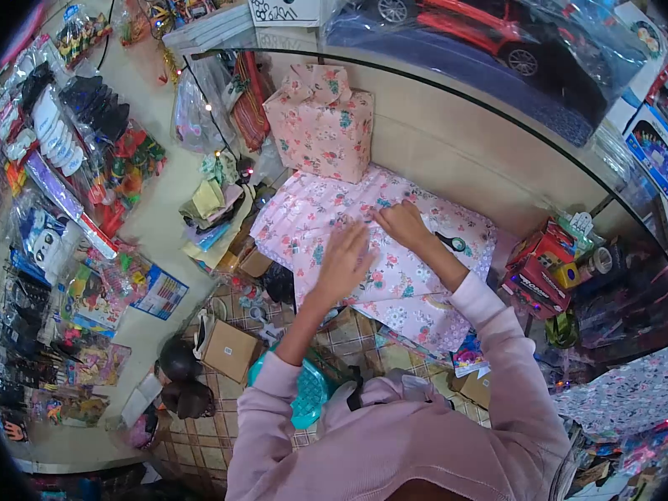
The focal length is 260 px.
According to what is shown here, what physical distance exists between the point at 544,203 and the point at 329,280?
45.2 cm

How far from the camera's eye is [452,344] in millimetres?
459

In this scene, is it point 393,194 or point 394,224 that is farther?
point 393,194

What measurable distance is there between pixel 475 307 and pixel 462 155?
30.5 cm

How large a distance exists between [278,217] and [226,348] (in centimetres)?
97.3

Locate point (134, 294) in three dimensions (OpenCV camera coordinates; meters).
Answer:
(-0.860, 0.190, 0.846)

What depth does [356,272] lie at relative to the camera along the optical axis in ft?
1.40

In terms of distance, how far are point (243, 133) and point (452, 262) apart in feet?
1.97

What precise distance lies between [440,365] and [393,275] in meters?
1.13

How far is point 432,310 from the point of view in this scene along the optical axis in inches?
18.65

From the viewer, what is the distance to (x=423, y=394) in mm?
405

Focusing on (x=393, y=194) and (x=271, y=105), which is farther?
(x=393, y=194)

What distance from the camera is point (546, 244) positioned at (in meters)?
0.35

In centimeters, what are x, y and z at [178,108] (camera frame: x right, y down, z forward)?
(-47.5, -42.3, 57.7)

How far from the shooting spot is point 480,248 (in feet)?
1.68

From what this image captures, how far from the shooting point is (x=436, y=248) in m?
0.44

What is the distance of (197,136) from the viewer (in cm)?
63.9

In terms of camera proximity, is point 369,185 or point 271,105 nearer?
point 271,105

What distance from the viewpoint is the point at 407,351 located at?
1.32m

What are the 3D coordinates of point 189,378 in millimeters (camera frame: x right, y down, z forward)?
(-815, 711, 1133)

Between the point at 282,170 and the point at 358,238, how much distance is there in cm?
36.2
